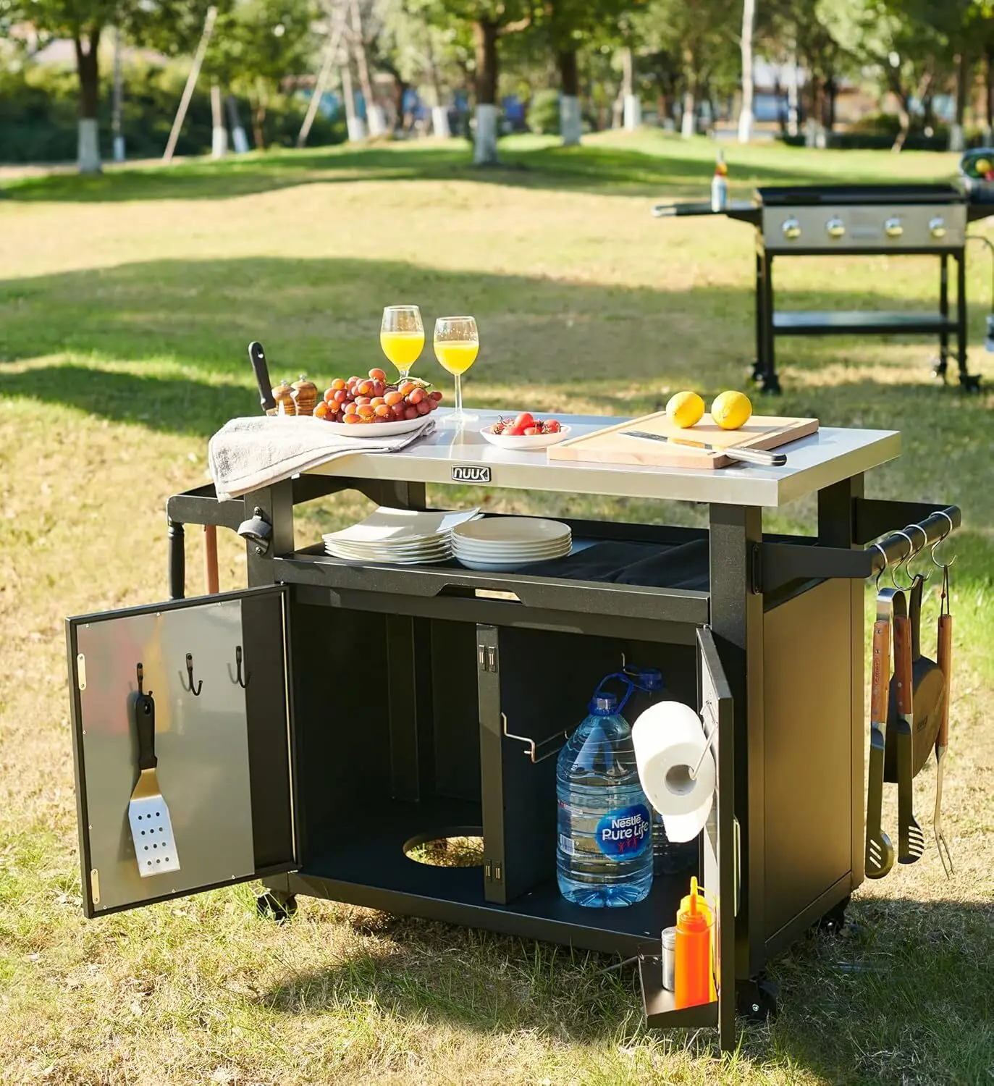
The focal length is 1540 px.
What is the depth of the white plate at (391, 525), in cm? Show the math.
Endpoints: (323, 538), (479, 511)
True size ~ 37.9 cm
Apparent size = sqrt((479 - 323)**2 + (538 - 511)**2) = 158 px
Depth = focal length * true size / apparent size = 1540 * 37.9 / 158 = 369.4 cm
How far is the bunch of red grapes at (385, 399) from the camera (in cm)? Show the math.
Endpoints: (323, 395), (442, 395)
True size ~ 27.6 cm
Apparent size = 442 - 323 = 119 px
Depth = focal length * true size / apparent size = 1540 * 27.6 / 119 = 357.2 cm
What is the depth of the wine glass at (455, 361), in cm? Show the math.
Endpoints: (455, 316), (455, 420)
True size ~ 24.6 cm
Apparent size = 420 - 316 = 104 px
Depth = focal length * true size / apparent size = 1540 * 24.6 / 104 = 364.3 cm
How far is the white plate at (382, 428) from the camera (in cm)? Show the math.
Endpoints: (323, 427), (433, 421)
True size ~ 25.0 cm
Apparent size = sqrt((433 - 323)**2 + (427 - 421)**2) = 110 px
Depth = focal length * true size / apparent size = 1540 * 25.0 / 110 = 350.0 cm
